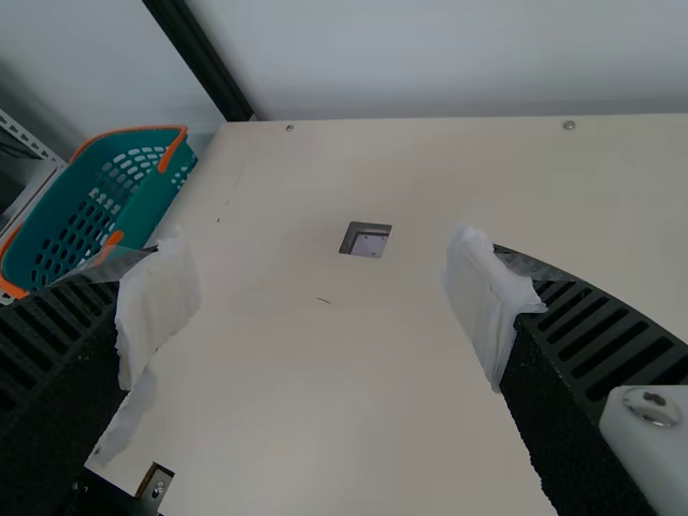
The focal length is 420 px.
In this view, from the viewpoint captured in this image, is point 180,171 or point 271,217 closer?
point 271,217

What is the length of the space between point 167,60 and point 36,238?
0.411 metres

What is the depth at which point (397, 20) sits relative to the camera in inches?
22.64

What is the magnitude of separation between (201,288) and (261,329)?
13.0cm

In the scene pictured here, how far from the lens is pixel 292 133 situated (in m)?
0.727

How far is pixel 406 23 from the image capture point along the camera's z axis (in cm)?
57.3

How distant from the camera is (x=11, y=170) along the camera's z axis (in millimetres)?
1157

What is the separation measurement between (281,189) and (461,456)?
0.450 metres

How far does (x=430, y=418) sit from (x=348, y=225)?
27.3 centimetres

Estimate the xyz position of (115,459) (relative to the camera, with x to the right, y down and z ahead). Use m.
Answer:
(-0.284, 0.250, 0.517)

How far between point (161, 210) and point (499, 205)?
0.545 m

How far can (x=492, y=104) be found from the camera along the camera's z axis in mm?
626

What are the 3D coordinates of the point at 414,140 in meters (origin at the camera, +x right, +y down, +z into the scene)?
(0.102, -0.172, 0.619)

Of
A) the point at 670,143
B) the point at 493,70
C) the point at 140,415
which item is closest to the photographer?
the point at 670,143

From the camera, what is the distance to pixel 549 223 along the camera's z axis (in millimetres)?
477

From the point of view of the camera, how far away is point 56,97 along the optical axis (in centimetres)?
105.6

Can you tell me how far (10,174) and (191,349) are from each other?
0.994 m

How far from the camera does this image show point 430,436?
1.340ft

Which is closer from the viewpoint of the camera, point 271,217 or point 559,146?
point 559,146

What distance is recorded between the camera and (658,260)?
16.37 inches

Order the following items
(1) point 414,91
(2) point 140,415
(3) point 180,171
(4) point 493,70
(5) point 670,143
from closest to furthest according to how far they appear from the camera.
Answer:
1. (5) point 670,143
2. (2) point 140,415
3. (4) point 493,70
4. (1) point 414,91
5. (3) point 180,171

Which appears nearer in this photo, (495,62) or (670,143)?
(670,143)

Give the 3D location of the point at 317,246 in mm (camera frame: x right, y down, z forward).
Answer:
(-38, -15, 579)
